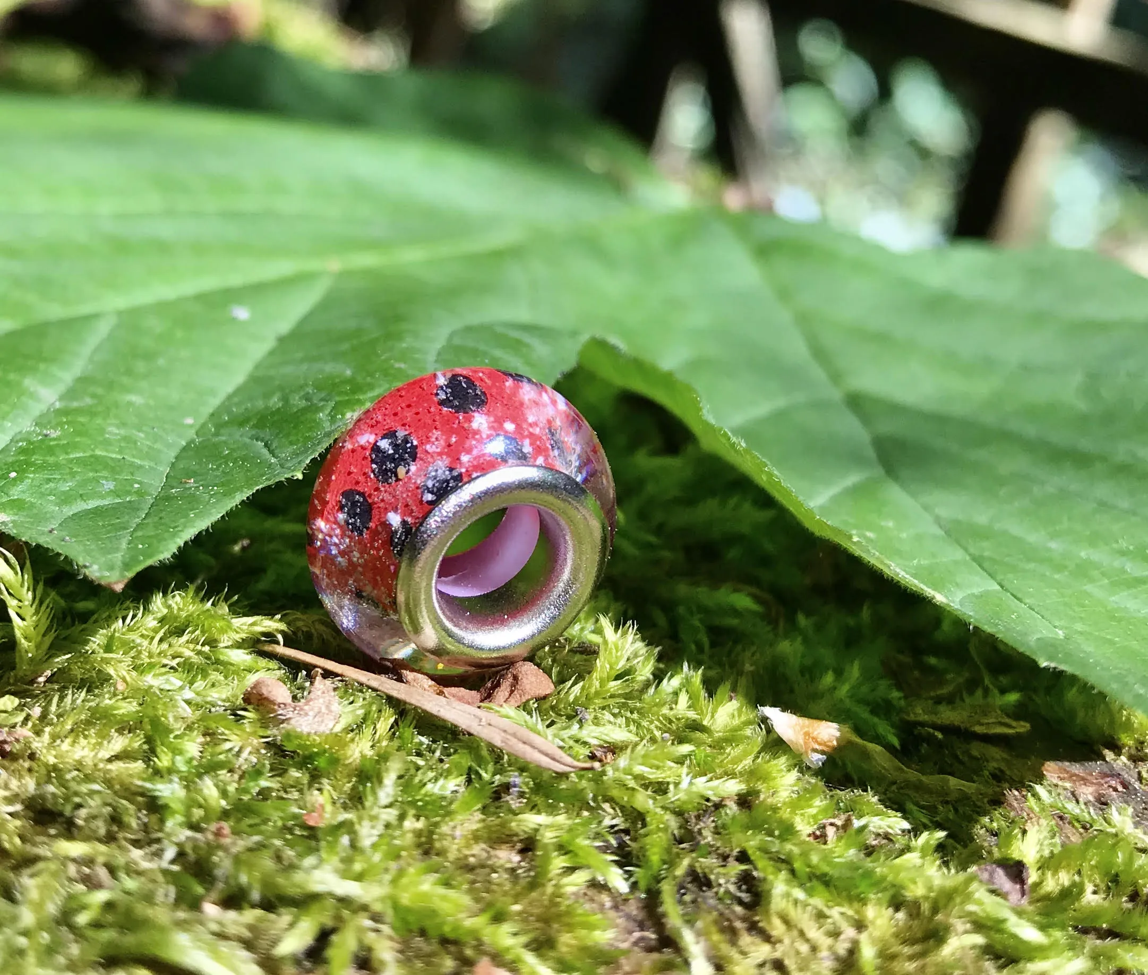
In this picture, how far from the camera is the ladybug bead at (450, 492)?
1: 4.8 cm
2: 7.7 cm
Answer: 1
How far back from the lens is the small brown debris at (448, 712)?
1: 3.6 cm
2: 5.1 cm
Answer: 2
Range to the silver metal core at (513, 599)?
1: 3.1 cm
2: 1.8 cm
3: 9.0 cm
4: 5.3 cm
Answer: 4
What distance is the pink inner lining at (493, 556) from the camera at?
1: 22.3 cm
2: 5.6 cm
3: 11.2 cm
Answer: 2
From where the camera sits, does the point at (705, 241) lie nearer than the point at (101, 818)?
1: Yes
2: No
Answer: 2
I'd like to know the distance between the ladybug bead at (450, 492) and the pink inner lining at (493, 556).
Answer: 0.9 cm
